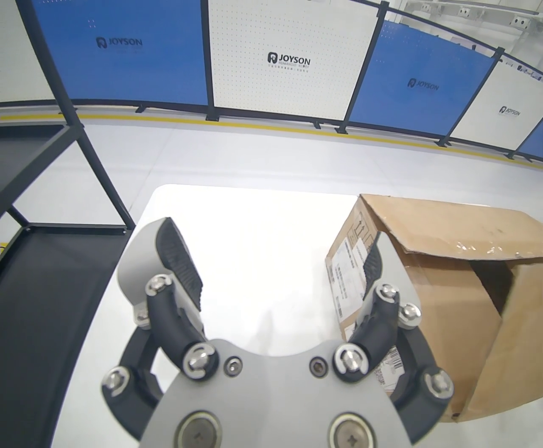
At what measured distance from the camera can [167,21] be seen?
152.7cm

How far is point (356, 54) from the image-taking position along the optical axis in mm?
1832

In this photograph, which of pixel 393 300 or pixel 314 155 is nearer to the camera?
pixel 393 300

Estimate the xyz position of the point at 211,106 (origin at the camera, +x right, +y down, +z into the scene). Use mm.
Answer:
(-681, -1225, 2066)

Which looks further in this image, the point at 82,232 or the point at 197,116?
the point at 197,116

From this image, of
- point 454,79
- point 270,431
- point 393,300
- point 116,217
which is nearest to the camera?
point 270,431

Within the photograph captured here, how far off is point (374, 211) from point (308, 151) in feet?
6.09

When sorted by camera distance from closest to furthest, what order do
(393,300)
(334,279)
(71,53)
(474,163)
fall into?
(393,300) → (334,279) → (71,53) → (474,163)

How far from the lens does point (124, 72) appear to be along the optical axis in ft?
5.77

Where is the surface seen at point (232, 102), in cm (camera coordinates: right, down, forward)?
(-45.4, -126.8, 206.1)

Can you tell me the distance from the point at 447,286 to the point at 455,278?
0.02 meters

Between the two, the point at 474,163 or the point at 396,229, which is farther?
the point at 474,163

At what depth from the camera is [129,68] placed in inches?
68.62

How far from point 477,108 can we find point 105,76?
4079 mm

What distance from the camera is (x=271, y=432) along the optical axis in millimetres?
46

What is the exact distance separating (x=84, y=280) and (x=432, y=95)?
3.22 metres

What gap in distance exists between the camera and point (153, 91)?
1.91 metres

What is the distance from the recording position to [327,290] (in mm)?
355

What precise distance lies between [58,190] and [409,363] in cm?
185.9

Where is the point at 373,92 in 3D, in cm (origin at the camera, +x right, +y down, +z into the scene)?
(102.9, -141.2, 210.1)

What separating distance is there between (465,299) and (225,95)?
2386mm

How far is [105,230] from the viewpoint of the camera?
2.083 ft

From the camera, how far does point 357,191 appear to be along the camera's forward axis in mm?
1662
